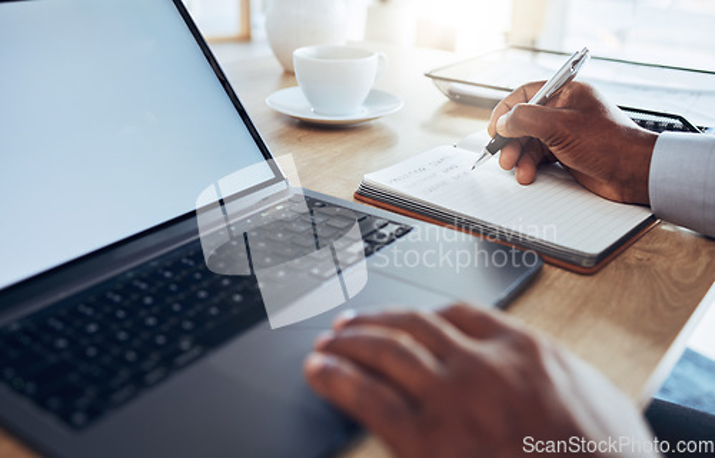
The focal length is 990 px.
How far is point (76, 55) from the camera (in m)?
0.676
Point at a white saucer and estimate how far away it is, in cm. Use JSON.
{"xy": [308, 115], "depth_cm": 95.9}
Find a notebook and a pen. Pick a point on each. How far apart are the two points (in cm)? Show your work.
Notebook: pixel (509, 205), depth ≈ 76.5 cm
Pen: pixel (541, 99), depth ≈ 83.3 cm
Difference across the image ≈ 9.8 cm
Depth difference = 83.3 - 76.5 = 6.8 cm
Total distance = √(difference across the image² + depth difference²) = √(9.8² + 6.8²) = 11.9 cm
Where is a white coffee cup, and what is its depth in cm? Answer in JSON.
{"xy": [336, 76], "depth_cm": 93.0}
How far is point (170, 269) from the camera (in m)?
0.635
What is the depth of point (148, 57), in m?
0.716
